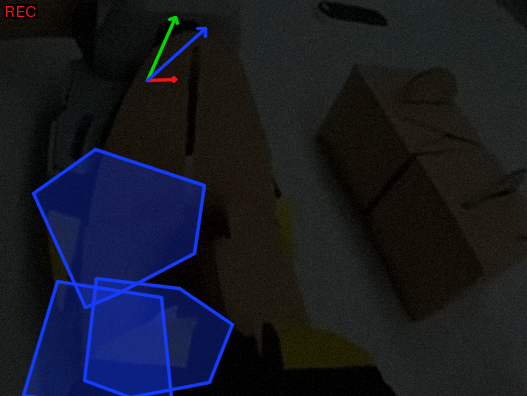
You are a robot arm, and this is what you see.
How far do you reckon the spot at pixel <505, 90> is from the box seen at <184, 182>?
63.2 centimeters

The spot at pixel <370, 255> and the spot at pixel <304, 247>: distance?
5.6 centimeters

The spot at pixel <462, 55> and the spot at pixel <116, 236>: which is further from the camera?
The spot at pixel <462, 55>

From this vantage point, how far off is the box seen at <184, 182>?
17.5 centimeters

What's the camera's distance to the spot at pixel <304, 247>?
30.9 centimeters

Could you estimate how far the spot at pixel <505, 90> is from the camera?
60.1 centimeters

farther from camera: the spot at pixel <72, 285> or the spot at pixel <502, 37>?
The spot at pixel <502, 37>

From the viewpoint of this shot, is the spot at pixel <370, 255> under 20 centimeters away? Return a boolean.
False

